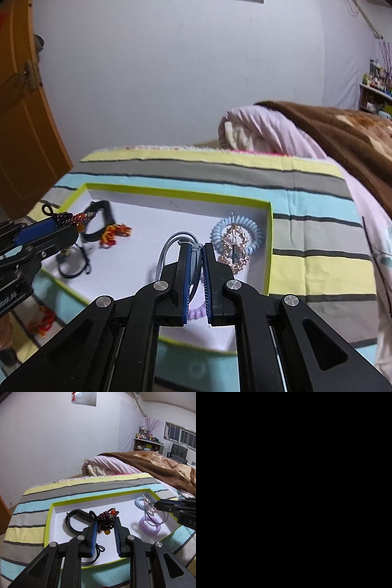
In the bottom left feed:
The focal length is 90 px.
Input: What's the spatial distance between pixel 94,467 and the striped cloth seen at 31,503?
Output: around 48.3 cm
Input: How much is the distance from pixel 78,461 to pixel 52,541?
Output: around 128.2 cm
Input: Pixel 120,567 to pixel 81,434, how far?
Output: around 138.2 cm
